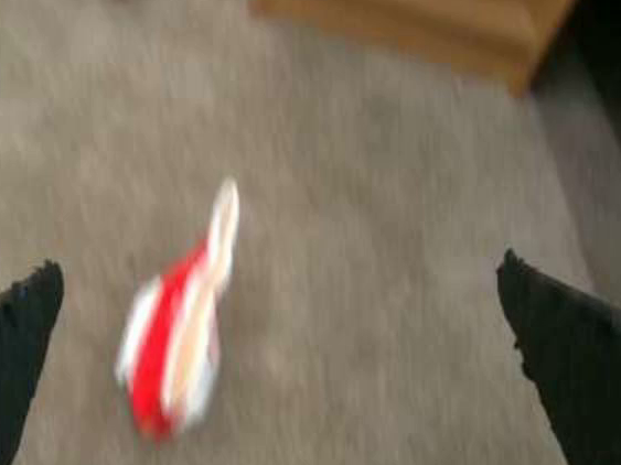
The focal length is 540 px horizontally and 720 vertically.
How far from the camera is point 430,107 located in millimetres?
758

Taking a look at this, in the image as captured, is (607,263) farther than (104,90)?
Yes

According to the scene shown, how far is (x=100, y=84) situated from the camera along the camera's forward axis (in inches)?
23.07

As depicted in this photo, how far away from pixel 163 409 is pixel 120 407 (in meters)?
0.040

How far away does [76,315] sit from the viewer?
44.8cm

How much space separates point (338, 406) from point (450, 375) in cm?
13.0

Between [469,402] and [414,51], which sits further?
[414,51]

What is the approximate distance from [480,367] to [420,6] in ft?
1.217

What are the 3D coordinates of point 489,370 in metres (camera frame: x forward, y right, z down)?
(0.574, 0.182, 0.108)

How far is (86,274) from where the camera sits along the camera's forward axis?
470 mm

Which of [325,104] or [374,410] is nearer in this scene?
[374,410]

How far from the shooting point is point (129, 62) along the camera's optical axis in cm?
61.8

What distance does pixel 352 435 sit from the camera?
48.3 centimetres

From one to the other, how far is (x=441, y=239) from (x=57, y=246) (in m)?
0.419

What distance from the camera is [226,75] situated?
0.662 m

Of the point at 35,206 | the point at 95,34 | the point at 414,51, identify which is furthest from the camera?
the point at 414,51

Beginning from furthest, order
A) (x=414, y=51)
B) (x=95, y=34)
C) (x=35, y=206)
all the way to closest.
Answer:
(x=414, y=51)
(x=95, y=34)
(x=35, y=206)

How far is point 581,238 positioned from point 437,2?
292mm

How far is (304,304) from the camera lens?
1.761ft

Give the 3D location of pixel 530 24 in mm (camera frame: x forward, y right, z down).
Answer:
(791, 294, -210)

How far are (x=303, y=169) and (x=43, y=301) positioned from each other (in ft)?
1.730

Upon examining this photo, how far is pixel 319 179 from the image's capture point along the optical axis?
0.628m

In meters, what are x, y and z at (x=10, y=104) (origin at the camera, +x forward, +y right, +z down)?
(0.533, -0.312, -0.101)
